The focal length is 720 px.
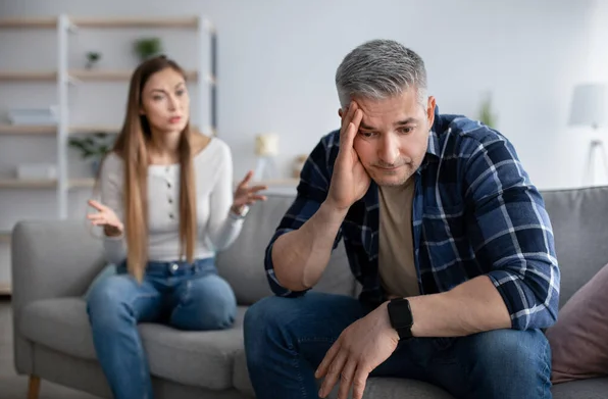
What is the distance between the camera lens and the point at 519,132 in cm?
498

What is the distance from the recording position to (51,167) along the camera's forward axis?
16.0ft

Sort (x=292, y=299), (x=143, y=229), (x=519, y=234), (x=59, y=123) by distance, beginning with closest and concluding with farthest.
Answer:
(x=519, y=234) < (x=292, y=299) < (x=143, y=229) < (x=59, y=123)

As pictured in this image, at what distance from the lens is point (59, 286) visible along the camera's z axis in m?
2.45

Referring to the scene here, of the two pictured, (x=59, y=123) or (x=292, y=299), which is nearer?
(x=292, y=299)

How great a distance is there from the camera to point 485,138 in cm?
143

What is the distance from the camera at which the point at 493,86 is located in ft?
16.4

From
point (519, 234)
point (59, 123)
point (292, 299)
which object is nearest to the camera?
point (519, 234)

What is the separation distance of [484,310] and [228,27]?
4.22 metres

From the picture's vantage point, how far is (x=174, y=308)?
210 centimetres

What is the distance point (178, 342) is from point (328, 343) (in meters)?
0.63

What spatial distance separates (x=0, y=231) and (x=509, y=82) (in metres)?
3.67

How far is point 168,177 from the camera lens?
92.2 inches

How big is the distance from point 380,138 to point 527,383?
499mm

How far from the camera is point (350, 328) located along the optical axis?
4.27 feet

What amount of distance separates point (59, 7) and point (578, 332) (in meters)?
4.66

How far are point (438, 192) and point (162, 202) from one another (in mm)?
1121

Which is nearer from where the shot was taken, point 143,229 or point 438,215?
point 438,215

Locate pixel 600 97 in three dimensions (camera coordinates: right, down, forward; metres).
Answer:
(1.86, -0.64, 4.55)

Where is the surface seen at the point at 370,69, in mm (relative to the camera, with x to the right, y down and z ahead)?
(121, -234, 1307)

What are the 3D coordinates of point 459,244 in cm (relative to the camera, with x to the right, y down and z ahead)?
(31, 9, 145)

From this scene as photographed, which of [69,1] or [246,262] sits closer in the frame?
[246,262]

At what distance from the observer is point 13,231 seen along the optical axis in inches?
97.1
